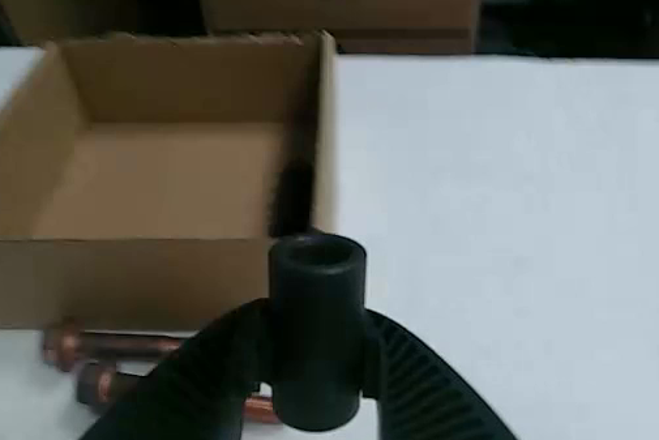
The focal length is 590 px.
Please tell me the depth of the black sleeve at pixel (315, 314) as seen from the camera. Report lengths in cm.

11.2

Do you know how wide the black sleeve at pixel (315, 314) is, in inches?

0.8

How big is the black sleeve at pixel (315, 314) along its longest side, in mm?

41

